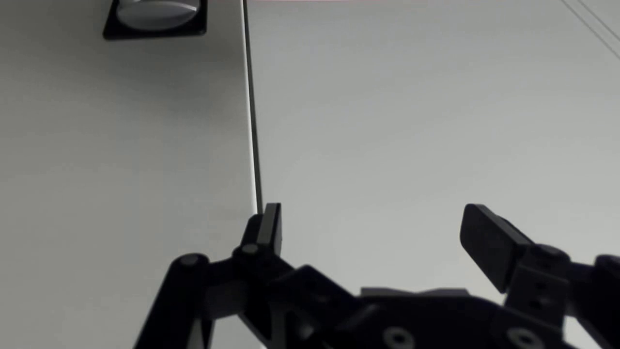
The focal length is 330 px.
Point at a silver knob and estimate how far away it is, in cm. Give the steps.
Position in the image: (147, 15)
Edge pixels: (116, 15), (194, 15)
Size in the image = 194 - 116 = 78 px
Real size ≈ 7.1 cm
Distance from the camera = focal length * real size / size in the image = 330 * 7.1 / 78 = 30.0 cm
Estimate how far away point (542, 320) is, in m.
0.077
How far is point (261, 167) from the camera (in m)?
0.301
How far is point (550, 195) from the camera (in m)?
0.339
